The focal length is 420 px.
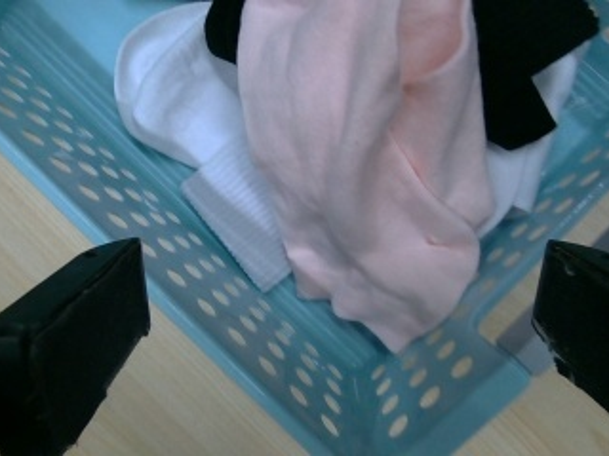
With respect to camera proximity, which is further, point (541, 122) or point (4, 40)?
point (4, 40)

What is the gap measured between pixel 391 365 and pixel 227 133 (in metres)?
0.135

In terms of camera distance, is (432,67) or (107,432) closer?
(432,67)

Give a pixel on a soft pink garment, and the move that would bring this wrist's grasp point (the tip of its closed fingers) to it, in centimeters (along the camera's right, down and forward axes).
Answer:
[368, 181], offset (1.8, -2.6, 5.8)

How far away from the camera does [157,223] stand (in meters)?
0.175

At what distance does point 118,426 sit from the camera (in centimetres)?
22.4

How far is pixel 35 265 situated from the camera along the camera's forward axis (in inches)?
8.85

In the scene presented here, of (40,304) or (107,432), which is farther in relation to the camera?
(107,432)

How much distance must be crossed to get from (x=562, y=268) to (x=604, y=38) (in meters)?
0.159

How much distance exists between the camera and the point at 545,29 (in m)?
0.150

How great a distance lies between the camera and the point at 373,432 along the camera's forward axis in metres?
0.148

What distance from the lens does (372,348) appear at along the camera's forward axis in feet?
0.682

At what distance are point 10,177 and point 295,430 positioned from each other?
0.205m

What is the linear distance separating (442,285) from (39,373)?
0.154 m

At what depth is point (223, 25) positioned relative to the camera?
0.611 feet

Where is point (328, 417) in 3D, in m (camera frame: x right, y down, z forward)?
(0.009, 0.068, 0.147)

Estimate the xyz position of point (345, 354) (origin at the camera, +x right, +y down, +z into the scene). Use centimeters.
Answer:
(2.1, 6.4, 20.9)

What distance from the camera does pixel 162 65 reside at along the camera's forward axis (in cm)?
20.0
